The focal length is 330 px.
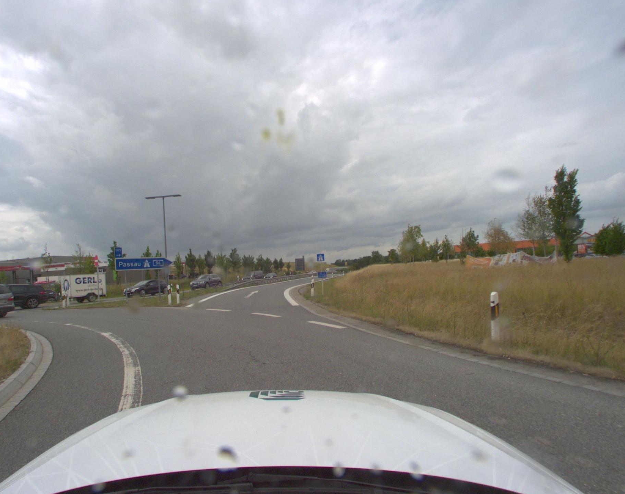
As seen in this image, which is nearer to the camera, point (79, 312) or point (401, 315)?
point (401, 315)

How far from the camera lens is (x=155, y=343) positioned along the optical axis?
6.83m

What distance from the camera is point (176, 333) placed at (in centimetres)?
776

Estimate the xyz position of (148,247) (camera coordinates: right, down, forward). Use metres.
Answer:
(-24.19, -0.01, 45.98)

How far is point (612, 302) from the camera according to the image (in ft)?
27.6

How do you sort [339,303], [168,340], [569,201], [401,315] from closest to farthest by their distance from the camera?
[168,340], [401,315], [339,303], [569,201]

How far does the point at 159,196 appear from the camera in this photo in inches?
877

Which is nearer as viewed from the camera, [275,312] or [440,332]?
[440,332]

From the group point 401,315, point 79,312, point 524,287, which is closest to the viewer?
point 401,315

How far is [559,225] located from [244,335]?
2476cm

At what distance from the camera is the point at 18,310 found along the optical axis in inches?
532

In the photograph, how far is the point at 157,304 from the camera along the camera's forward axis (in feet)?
54.7

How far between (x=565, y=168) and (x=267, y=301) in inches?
846

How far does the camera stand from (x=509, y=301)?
34.2 feet

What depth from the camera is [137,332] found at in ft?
26.6

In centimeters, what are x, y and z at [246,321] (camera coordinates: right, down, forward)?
(-205, 220, 972)

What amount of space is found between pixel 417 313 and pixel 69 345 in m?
8.59

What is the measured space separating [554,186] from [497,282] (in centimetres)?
1617

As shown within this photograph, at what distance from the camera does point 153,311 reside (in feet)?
43.8

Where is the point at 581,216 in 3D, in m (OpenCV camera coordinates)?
(16.97, -1.86, 23.87)

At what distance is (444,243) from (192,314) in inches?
2070

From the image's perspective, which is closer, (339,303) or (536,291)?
(536,291)

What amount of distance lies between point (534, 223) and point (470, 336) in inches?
1170
